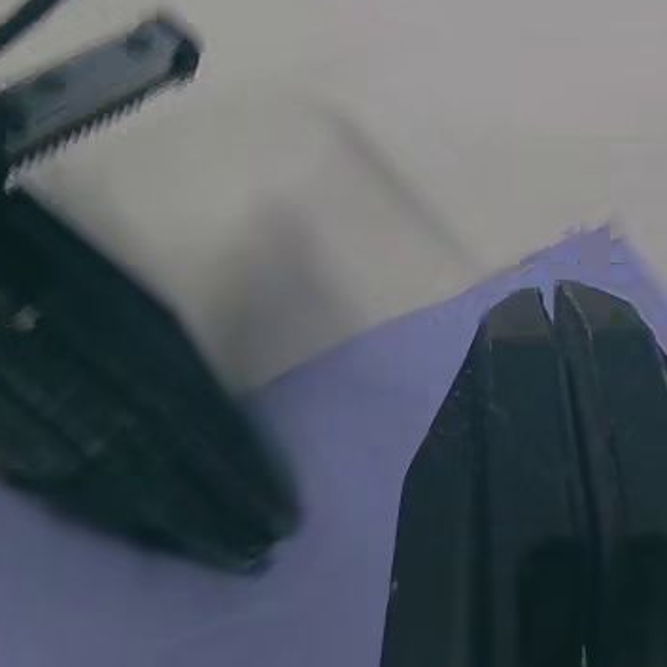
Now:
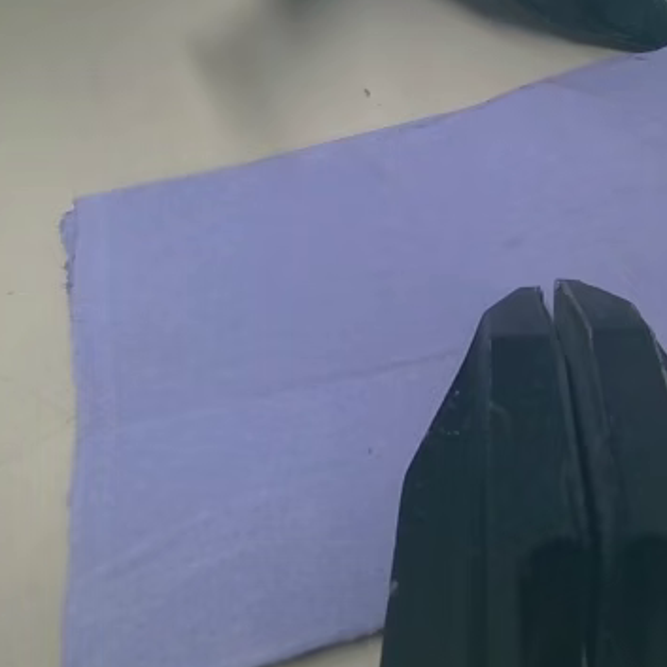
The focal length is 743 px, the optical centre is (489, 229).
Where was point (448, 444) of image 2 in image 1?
on the gripper
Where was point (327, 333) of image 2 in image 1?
out of view
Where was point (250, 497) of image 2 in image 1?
out of view
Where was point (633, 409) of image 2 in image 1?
on the gripper
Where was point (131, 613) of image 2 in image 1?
out of view
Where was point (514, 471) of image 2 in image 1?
on the gripper
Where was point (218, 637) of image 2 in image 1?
out of view
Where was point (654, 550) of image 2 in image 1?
on the gripper
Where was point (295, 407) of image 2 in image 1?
out of view
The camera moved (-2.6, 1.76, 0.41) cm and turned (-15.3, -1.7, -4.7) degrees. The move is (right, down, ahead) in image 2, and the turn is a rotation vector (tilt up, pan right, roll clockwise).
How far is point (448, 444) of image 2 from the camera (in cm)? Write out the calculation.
In image 1: it moves with the camera, so can't triangulate
Depth by eye ≈ 6.8 cm
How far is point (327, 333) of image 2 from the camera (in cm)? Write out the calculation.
In image 1: out of view, so can't triangulate
Depth by eye ≈ 10.6 cm
